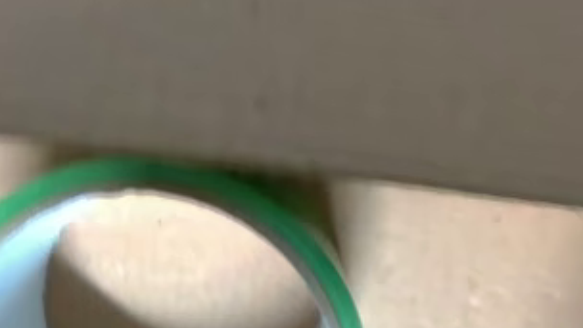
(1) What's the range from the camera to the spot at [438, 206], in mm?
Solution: 165
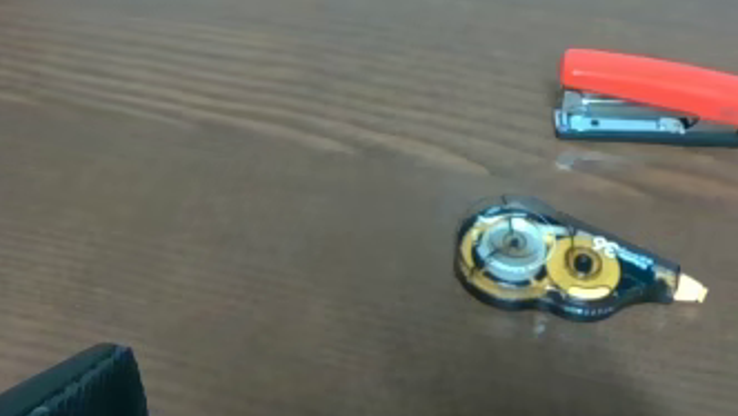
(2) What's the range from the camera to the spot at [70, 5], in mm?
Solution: 427
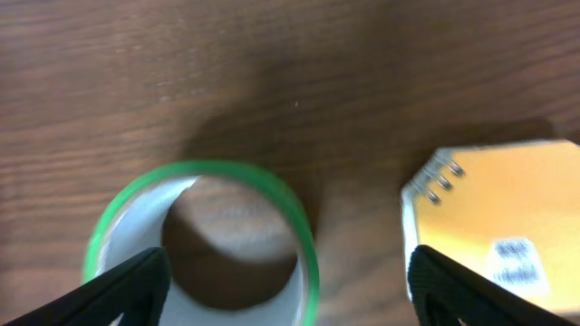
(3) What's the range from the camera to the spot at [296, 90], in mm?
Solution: 156
